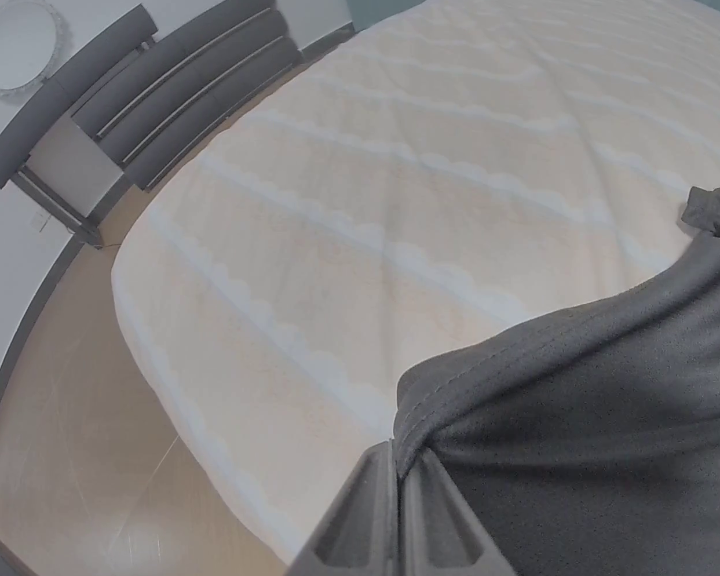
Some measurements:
I'd like to know which is nearer the camera: the spot at pixel (163, 179) or the spot at pixel (276, 259).

spot at pixel (276, 259)

How far apart are the spot at pixel (233, 463) and the spot at pixel (346, 444) in real space, point to point (mm)? Number only.

68

How much farther from the camera is the spot at pixel (230, 170) than the spot at pixel (233, 463) (mm)? Number only.

122

I need the actual distance from the spot at pixel (163, 179) to the spot at pixel (230, 170), not the on-screen one. In mm, please. Number only.

1509

From this vantage point, how far off is the spot at pixel (204, 406) (mm)? Number only.

163

